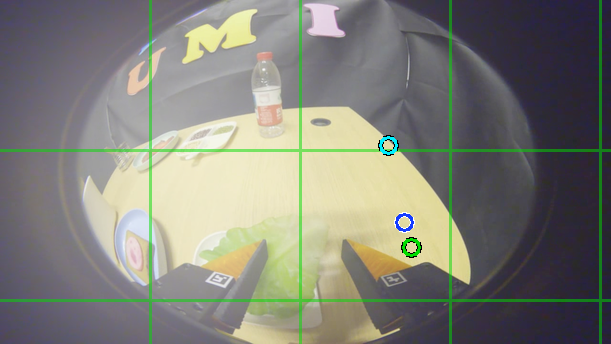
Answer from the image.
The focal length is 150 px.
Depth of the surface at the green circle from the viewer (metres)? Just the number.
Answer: 0.147
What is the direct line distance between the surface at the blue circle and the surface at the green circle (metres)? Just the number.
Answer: 0.044
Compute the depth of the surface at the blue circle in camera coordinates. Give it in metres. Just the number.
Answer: 0.178
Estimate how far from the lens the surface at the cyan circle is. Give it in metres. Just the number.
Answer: 0.325
